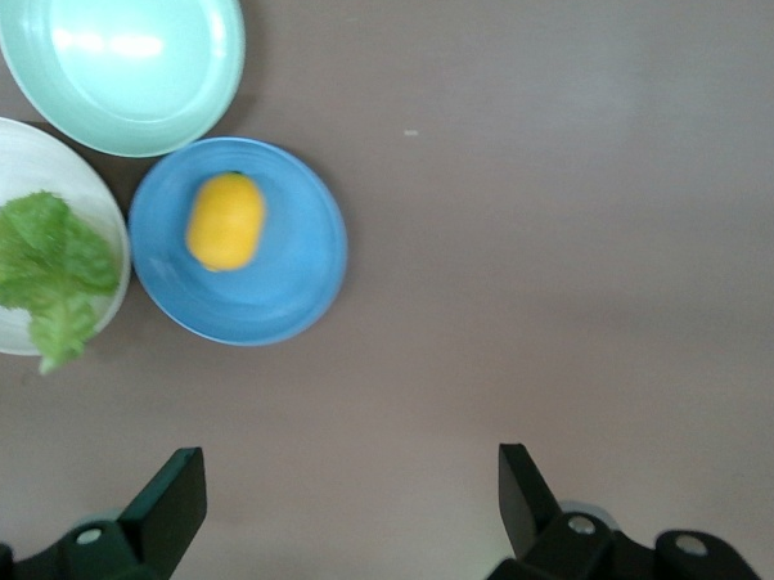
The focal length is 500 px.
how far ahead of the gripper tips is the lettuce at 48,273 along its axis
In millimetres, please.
The approach depth from the fingertips to the lettuce at 48,273 is about 281 mm.
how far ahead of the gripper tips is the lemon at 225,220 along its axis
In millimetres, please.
The approach depth from the fingertips to the lemon at 225,220 is about 260 mm.
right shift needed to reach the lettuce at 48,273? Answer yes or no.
no
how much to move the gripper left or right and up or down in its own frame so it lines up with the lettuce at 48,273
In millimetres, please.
To center the lettuce at 48,273 on the tool axis, the gripper moves 285 mm left and 28 mm up.
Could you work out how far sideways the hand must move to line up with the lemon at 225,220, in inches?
Compared with the fingertips, the lemon at 225,220 sits off to the side by 4.7 in left.
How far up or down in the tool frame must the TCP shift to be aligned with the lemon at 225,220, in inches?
In the gripper frame, the vertical correction needed to align with the lemon at 225,220 is 2.9 in up.
